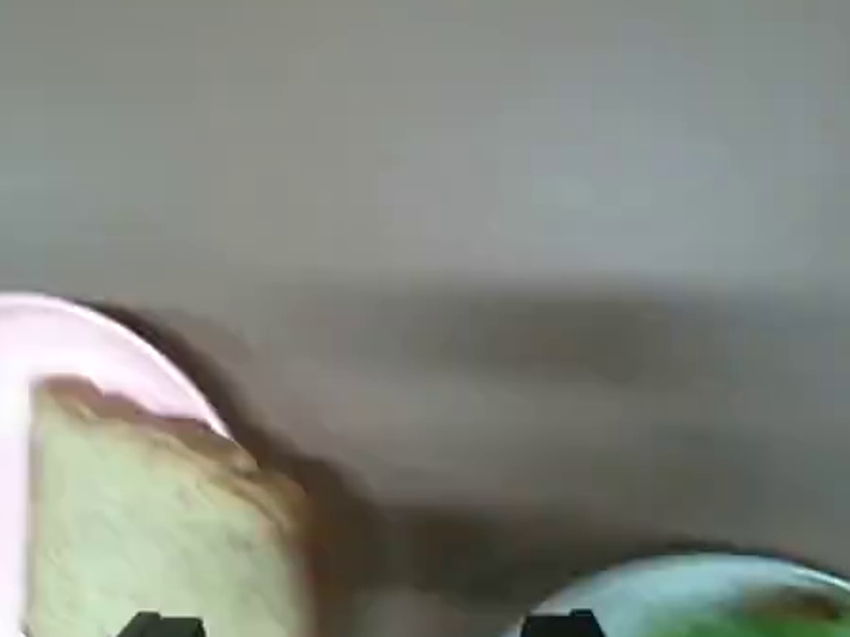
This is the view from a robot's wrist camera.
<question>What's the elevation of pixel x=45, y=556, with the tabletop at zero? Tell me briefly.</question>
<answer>Measured up from the tabletop, pixel x=45, y=556 is at 2.7 cm.</answer>
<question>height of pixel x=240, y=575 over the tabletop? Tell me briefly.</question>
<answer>Measured up from the tabletop, pixel x=240, y=575 is at 5.2 cm.</answer>
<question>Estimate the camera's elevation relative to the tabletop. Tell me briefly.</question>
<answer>The lens's height over the tabletop is 26.2 cm.</answer>
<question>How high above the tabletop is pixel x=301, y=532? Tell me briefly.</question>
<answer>Pixel x=301, y=532 is 4.5 cm above the tabletop.</answer>
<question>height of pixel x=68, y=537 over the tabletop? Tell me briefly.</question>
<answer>Relative to the tabletop, the height of pixel x=68, y=537 is 3.1 cm.</answer>
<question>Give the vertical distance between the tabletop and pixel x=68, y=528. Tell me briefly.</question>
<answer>Measured up from the tabletop, pixel x=68, y=528 is at 3.1 cm.</answer>
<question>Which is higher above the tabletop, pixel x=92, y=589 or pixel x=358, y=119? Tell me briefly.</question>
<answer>Of pixel x=92, y=589 and pixel x=358, y=119, pixel x=92, y=589 is higher.</answer>
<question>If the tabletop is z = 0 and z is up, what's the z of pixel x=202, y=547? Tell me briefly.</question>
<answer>Measured up from the tabletop, pixel x=202, y=547 is at 4.9 cm.</answer>
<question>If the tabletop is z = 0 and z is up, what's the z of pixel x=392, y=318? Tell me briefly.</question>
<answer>Measured up from the tabletop, pixel x=392, y=318 is at 0.0 cm.</answer>
